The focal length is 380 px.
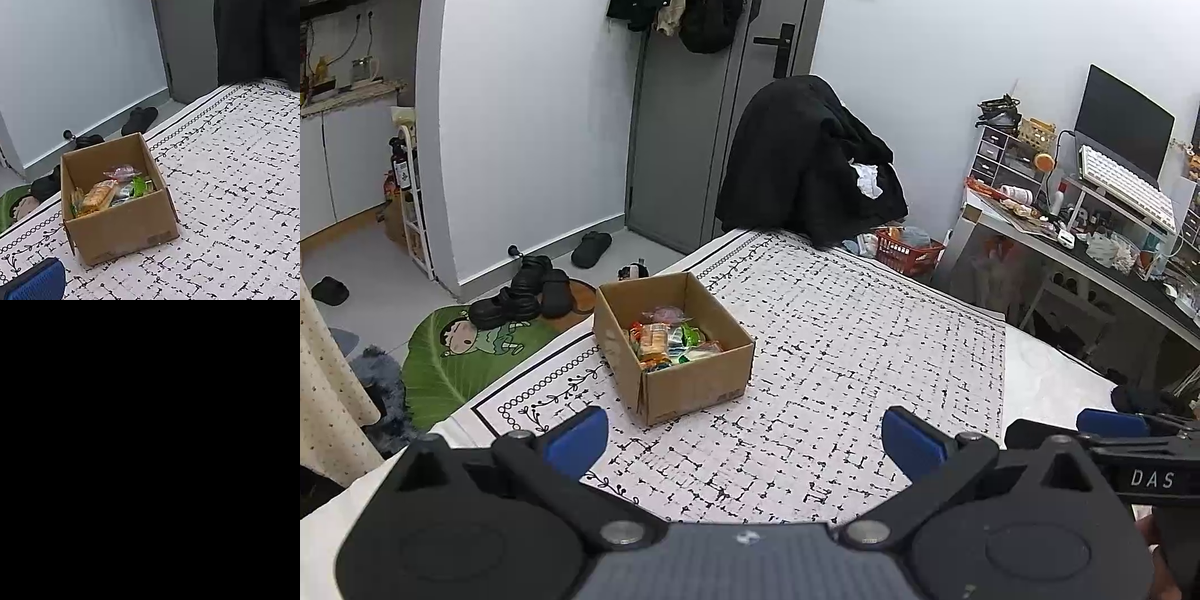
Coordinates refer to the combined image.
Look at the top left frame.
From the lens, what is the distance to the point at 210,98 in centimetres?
91.8

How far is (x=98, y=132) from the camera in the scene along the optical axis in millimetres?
1845

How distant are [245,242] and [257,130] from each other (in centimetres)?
31.2

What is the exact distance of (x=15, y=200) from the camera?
155.8cm

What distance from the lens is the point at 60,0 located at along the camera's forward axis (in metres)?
1.53

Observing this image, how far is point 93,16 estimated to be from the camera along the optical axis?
1661 millimetres

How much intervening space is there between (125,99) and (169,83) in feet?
0.97

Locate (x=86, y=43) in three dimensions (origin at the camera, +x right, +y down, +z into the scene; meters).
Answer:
(-0.295, -0.491, 1.683)

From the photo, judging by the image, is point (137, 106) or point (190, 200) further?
point (137, 106)

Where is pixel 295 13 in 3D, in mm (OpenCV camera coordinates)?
(348, -338, 830)

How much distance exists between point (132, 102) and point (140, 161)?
1.27 meters

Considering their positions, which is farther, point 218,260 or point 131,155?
point 131,155

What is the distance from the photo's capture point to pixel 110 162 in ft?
2.28

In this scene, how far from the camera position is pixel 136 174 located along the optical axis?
2.148 feet

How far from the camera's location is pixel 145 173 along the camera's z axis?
70.6 centimetres

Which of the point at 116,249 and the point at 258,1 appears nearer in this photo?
the point at 116,249

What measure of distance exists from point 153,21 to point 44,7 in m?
0.61
